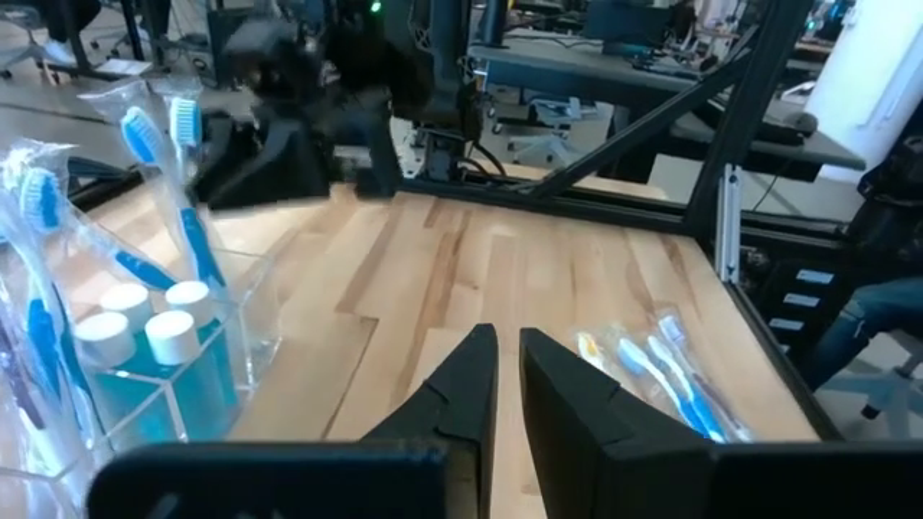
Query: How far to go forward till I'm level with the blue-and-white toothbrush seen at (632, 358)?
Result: about 24.8 centimeters
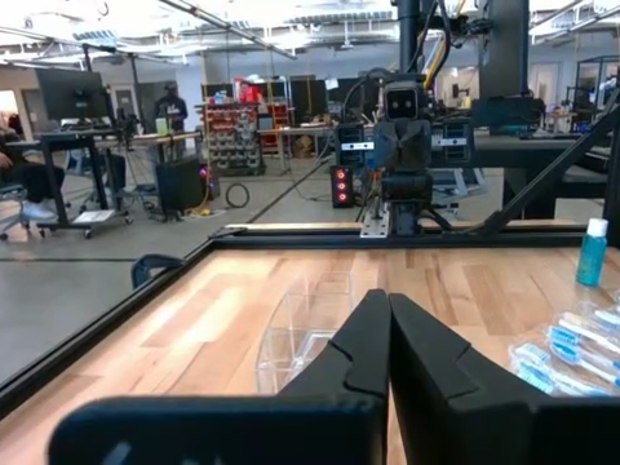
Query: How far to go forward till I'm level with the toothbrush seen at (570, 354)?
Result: about 18.0 centimeters
